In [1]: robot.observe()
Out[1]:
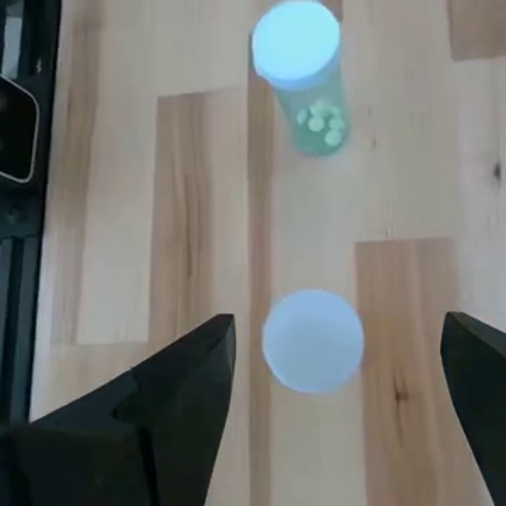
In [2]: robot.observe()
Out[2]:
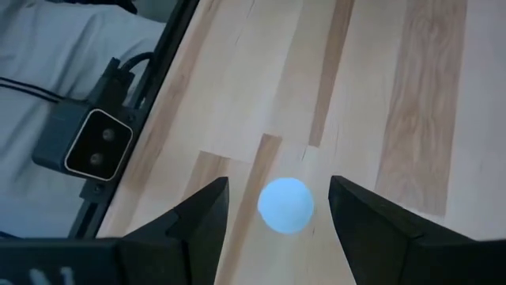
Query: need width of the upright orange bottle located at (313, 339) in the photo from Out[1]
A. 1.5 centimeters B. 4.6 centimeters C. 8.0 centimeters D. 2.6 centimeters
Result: D.
